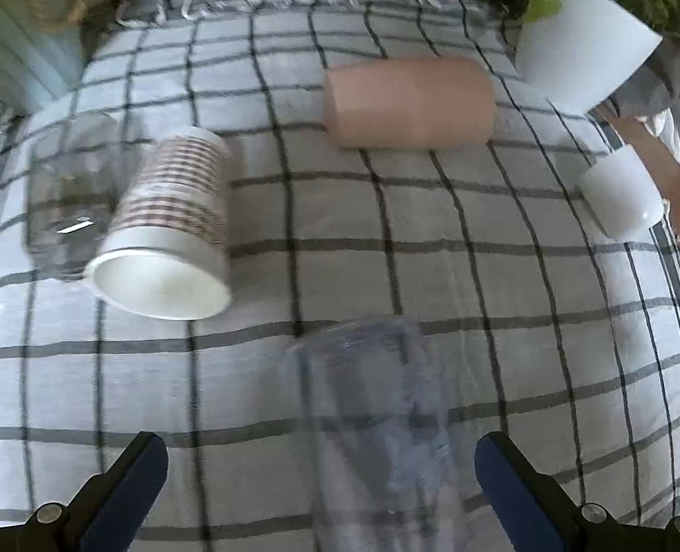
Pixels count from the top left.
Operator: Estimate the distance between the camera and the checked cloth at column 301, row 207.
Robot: Roughly 9.4 in
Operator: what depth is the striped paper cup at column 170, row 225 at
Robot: Roughly 5.9 in
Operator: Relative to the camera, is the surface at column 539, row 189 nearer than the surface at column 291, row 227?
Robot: No
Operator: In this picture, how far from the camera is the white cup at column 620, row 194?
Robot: Roughly 9.2 in
